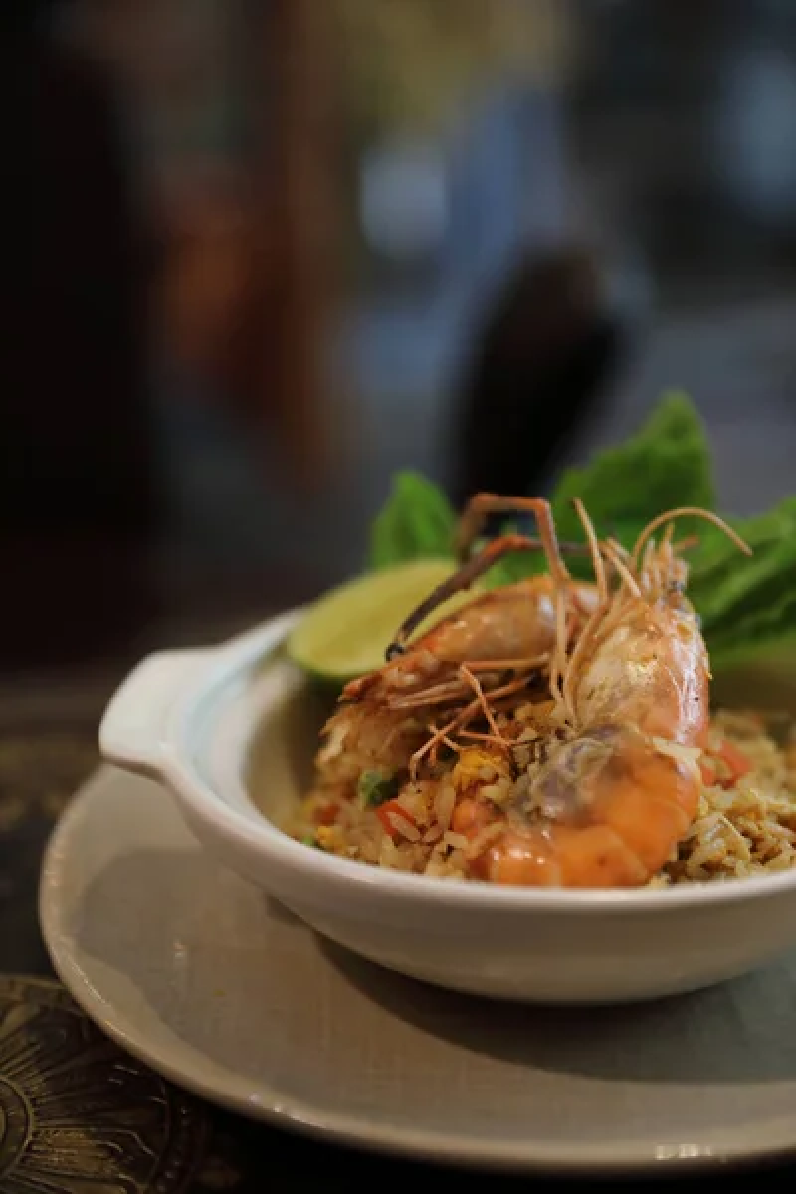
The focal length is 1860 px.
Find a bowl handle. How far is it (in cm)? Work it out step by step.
Pixel: (148, 709)
Edge pixels: (118, 765), (184, 649)
Apparent size = √((184 − 118)² + (765 − 649)²) = 133 px
Physical size ≈ 3.0 cm
Distance = focal length × physical size / apparent size = 1860 × 3.0 / 133 = 42.0 cm
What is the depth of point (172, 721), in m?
0.411
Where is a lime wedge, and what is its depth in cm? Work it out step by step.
Pixel: (367, 617)
Edge pixels: (293, 661), (454, 566)
Apparent size = √((454 − 293)² + (661 − 566)²) = 187 px
Physical size ≈ 4.8 cm
Distance = focal length × physical size / apparent size = 1860 × 4.8 / 187 = 47.7 cm
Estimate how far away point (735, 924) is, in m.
0.345
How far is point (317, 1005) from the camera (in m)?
0.383
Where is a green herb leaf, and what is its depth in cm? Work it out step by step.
Pixel: (629, 486)
Edge pixels: (488, 586), (703, 430)
Apparent size = √((703 − 488)² + (586 − 430)²) = 266 px
Physical size ≈ 7.1 cm
Distance = focal length × physical size / apparent size = 1860 × 7.1 / 266 = 49.6 cm
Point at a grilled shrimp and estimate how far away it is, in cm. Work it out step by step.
Pixel: (613, 739)
Edge pixels: (558, 882), (701, 512)
Apparent size = √((701 − 558)² + (882 − 512)²) = 397 px
Physical size ≈ 7.8 cm
Distance = focal length × physical size / apparent size = 1860 × 7.8 / 397 = 36.5 cm
